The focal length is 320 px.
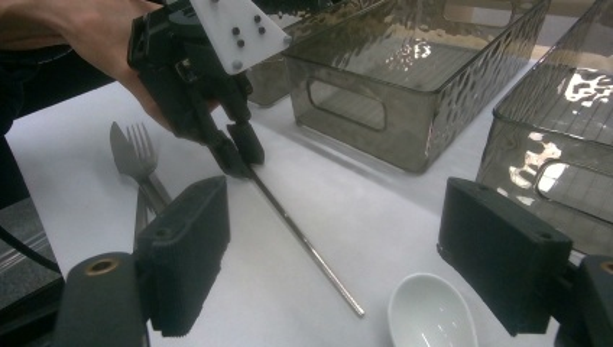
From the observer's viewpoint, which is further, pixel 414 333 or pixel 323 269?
pixel 323 269

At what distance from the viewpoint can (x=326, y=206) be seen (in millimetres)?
248

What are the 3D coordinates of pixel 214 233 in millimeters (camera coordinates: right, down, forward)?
(-25, 17, 87)

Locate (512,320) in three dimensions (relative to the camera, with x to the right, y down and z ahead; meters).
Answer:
(0.047, 0.033, 0.071)

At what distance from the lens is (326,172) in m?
0.28

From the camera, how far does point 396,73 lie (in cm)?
38.7

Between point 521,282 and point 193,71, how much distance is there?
21.7 cm

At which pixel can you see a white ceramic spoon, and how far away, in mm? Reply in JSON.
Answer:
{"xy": [431, 315], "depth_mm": 167}

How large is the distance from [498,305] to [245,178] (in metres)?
0.23

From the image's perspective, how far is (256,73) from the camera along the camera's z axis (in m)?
0.34

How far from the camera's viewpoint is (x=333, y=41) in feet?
1.09

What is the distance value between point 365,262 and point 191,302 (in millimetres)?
153

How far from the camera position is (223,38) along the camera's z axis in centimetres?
17.7

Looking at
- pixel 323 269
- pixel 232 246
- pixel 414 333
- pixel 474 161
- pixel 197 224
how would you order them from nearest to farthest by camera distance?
pixel 197 224 < pixel 414 333 < pixel 323 269 < pixel 232 246 < pixel 474 161

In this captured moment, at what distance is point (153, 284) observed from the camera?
6.7cm

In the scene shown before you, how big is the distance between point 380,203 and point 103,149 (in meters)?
0.31

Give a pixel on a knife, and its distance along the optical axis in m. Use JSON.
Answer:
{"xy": [119, 148], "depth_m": 0.319}

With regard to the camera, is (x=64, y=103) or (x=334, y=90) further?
(x=64, y=103)

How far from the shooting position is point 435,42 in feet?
1.44
